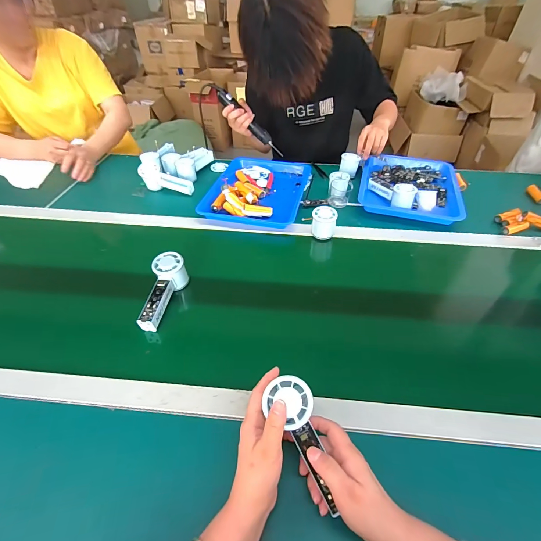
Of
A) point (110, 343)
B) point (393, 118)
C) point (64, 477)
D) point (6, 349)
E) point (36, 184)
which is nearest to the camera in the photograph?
point (64, 477)

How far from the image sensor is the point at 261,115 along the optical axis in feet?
3.748

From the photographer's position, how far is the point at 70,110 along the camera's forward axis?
112.9cm

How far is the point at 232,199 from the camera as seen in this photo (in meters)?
0.759

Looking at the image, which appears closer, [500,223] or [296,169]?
[500,223]

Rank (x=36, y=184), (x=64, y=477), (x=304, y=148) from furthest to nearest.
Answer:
(x=304, y=148), (x=36, y=184), (x=64, y=477)

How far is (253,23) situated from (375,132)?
0.433 m

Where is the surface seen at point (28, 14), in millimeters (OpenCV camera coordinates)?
(-744, -788, 971)

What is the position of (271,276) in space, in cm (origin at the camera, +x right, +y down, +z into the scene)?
(0.7, 2.7, 121.5)

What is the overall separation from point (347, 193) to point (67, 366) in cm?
85.5

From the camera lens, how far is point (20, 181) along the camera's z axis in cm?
92.4

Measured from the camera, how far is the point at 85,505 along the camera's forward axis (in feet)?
1.156

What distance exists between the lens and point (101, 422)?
402mm

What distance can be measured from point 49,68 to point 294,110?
0.861 m

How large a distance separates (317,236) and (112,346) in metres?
0.640

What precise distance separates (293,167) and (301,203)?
232 millimetres

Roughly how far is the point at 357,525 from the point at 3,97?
5.075 ft

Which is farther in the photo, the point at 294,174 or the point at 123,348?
the point at 294,174

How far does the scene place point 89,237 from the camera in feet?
4.370

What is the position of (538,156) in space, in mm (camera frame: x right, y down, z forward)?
(989, -418, 1060)

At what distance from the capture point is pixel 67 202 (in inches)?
36.05

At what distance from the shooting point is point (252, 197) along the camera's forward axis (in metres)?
0.799
